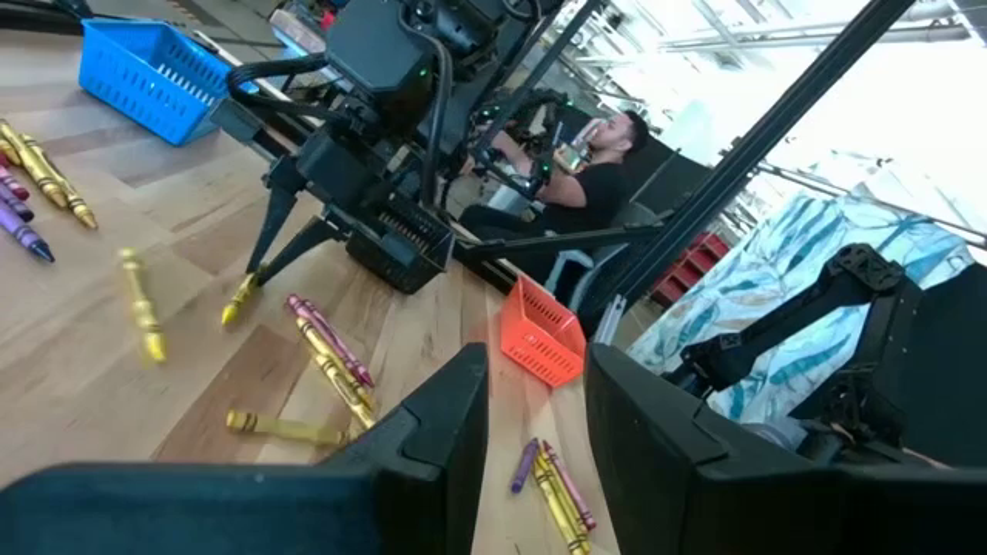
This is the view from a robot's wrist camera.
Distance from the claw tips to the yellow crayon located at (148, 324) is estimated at 28.6cm.
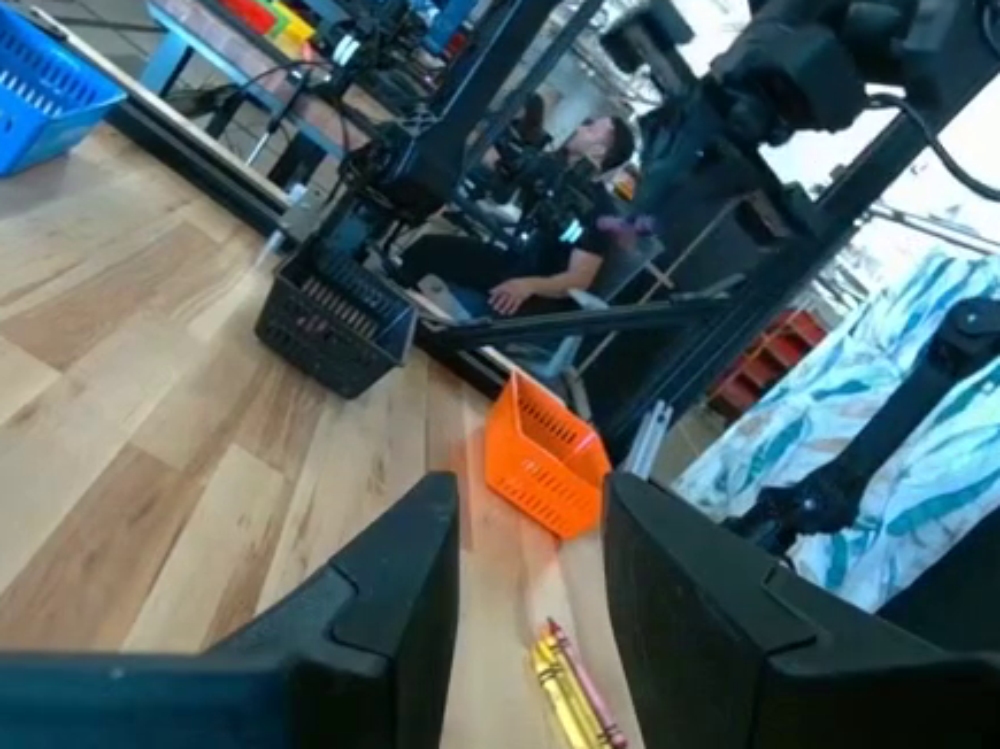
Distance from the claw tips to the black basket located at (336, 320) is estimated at 43.4cm.
